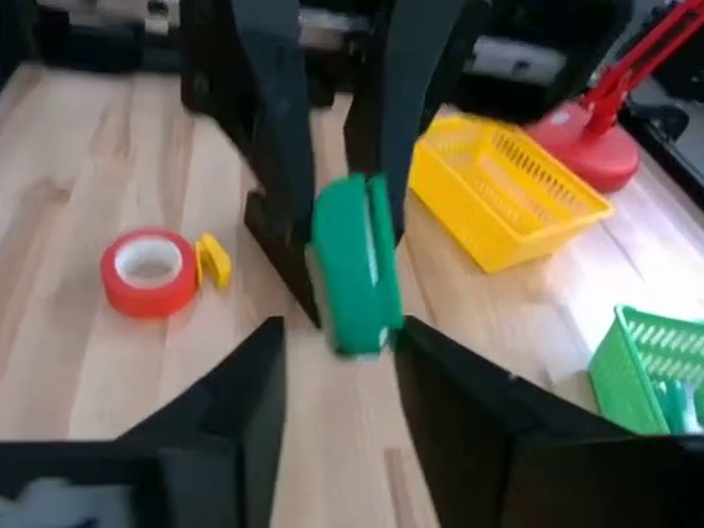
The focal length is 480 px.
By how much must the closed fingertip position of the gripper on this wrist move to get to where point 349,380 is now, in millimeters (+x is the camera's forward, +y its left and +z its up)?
(198, 2, -56)

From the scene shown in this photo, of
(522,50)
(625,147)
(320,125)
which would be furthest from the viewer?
(625,147)

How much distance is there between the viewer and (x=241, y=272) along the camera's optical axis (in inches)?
13.64

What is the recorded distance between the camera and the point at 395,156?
4.42 inches

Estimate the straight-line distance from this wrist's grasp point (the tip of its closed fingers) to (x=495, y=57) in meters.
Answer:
0.118

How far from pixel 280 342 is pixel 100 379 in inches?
9.02

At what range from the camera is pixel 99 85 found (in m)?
0.466

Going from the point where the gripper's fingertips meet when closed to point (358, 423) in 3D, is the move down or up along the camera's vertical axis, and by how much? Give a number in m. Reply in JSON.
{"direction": "down", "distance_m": 0.077}

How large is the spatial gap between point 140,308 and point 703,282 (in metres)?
0.479

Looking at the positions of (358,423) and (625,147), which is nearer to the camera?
(358,423)

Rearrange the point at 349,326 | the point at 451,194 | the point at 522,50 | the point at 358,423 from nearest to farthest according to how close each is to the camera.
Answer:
the point at 349,326 → the point at 522,50 → the point at 358,423 → the point at 451,194

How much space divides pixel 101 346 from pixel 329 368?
14.3cm

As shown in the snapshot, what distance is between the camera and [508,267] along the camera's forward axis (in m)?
0.414

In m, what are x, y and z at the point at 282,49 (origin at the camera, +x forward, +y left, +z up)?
(0.107, 0.016, 0.049)

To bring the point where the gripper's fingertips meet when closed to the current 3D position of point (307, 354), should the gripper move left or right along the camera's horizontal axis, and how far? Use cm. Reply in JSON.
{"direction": "left", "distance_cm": 2.9}

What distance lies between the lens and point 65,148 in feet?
1.283

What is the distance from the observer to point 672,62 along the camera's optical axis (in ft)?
10.394

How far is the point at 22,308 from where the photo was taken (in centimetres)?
28.4

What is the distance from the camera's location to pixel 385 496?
265 millimetres

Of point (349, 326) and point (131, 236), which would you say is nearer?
point (349, 326)

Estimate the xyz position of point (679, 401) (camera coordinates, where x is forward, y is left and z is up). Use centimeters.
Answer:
(32.9, -21.0, -8.9)

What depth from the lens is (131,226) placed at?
0.350 metres

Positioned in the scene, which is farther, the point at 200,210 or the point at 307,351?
the point at 200,210

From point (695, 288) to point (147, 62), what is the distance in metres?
0.576

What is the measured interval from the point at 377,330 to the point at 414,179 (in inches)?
14.20

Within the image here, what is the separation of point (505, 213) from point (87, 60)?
45.6 cm

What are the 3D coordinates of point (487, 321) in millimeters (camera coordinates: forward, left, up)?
(368, -100, -43)
